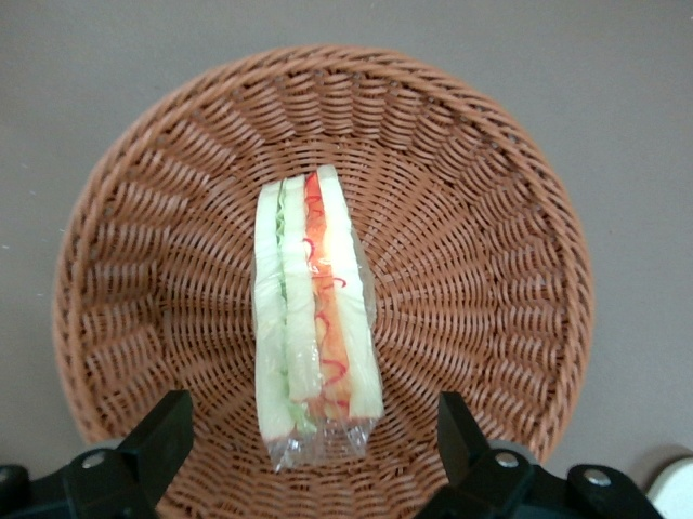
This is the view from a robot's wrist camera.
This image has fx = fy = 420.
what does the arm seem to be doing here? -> picking or placing packaged food
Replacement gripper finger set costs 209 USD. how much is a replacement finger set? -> 209 USD
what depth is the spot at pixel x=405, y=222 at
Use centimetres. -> Roughly 27 centimeters.
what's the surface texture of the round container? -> woven wicker
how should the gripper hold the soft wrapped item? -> gently, by its sides, without squashing it
